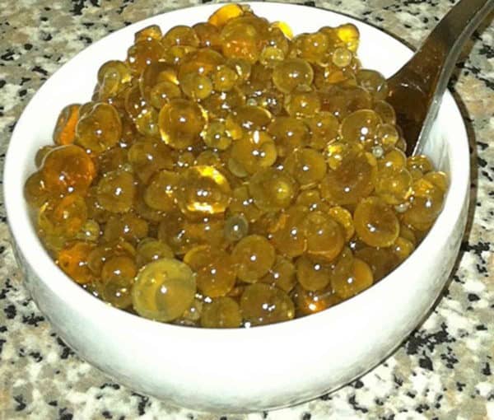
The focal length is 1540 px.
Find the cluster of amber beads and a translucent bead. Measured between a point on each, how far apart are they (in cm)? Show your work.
Cluster of amber beads: at (232, 175), depth ≈ 35.8 cm
Translucent bead: at (164, 290), depth ≈ 33.3 cm
Gap in the image plane ≈ 2.9 cm
Depth gap = 35.8 − 33.3 = 2.5 cm
Distance = √(gap in the image plane² + depth gap²) = √(2.9² + 2.5²) = 3.8 cm
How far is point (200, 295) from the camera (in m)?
0.344
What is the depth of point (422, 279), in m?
0.337
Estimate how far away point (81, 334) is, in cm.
33.8
